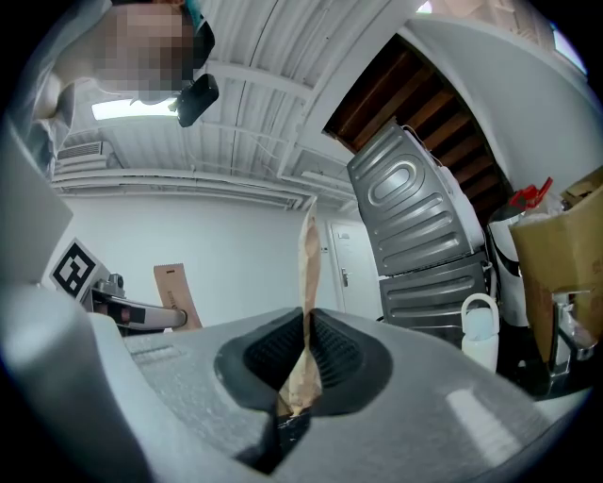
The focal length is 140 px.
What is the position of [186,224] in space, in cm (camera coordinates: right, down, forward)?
(-165.6, -17.2, 162.8)

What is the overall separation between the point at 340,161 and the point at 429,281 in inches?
69.51

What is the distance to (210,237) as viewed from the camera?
1.738m

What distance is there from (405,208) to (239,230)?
1.980 meters

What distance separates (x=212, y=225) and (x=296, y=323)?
7.092 feet

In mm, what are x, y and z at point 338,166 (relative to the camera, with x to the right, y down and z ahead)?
(528, -1120, 2112)

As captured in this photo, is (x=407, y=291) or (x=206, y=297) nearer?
(x=407, y=291)

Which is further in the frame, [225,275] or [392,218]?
[225,275]

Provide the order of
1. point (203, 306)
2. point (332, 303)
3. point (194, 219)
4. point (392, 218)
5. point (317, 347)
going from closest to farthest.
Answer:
1. point (317, 347)
2. point (392, 218)
3. point (203, 306)
4. point (194, 219)
5. point (332, 303)

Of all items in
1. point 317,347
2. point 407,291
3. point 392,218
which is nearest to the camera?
point 317,347

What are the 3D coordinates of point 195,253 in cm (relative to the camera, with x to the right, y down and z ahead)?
(-144.0, 22.0, 158.3)

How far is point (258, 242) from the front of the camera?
6.639ft

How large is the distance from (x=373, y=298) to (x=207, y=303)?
2.820 metres

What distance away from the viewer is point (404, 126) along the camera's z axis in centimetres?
62.0

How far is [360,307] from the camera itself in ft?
7.743

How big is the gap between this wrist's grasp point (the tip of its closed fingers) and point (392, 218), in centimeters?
75.4

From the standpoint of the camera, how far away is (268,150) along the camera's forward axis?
5.604 feet

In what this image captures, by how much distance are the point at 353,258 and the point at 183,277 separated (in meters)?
2.783

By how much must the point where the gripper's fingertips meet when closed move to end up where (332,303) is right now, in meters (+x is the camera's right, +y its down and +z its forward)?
(0.436, 1.031, 2.056)

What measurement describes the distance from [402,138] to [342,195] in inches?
76.83

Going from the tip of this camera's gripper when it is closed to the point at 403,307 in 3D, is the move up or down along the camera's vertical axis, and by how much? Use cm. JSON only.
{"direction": "down", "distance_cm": 29.6}

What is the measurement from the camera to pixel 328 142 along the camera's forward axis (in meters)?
1.488

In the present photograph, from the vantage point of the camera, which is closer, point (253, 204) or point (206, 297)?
point (206, 297)

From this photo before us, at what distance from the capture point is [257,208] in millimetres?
2210

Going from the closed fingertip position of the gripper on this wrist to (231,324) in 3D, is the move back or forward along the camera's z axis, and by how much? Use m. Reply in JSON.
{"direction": "back", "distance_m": 0.037}

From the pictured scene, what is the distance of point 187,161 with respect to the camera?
5.006ft

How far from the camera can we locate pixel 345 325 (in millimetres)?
74
